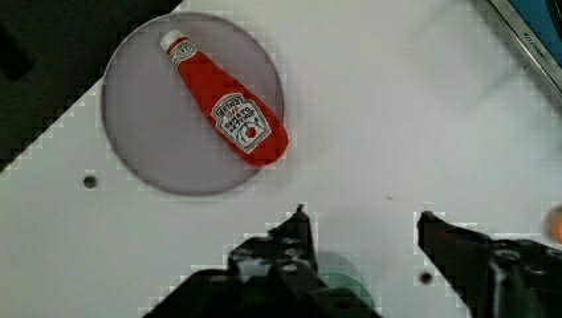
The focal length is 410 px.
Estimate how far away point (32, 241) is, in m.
0.523
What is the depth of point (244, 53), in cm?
53.4
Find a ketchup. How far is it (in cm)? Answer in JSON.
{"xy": [247, 123], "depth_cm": 47.7}
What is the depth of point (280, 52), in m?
0.537
